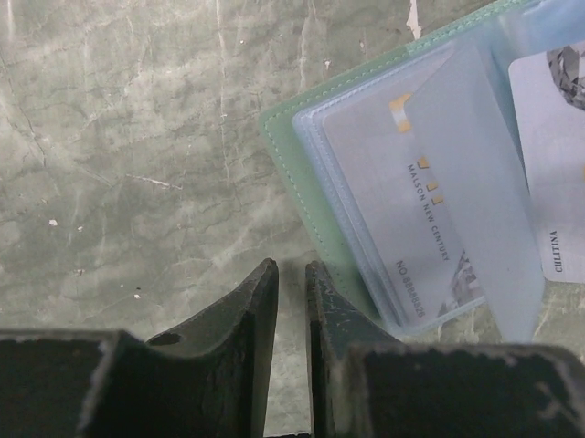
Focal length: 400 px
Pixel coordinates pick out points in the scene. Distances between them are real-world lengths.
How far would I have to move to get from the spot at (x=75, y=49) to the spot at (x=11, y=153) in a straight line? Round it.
Approximately 5 centimeters
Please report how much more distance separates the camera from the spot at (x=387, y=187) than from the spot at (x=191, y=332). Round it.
Approximately 5 centimeters
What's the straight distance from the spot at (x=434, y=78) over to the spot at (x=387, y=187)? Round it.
Approximately 4 centimeters
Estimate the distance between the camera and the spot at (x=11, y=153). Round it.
Approximately 16 centimeters
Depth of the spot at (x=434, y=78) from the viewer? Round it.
Approximately 13 centimeters
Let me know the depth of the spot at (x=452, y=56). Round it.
Approximately 13 centimeters
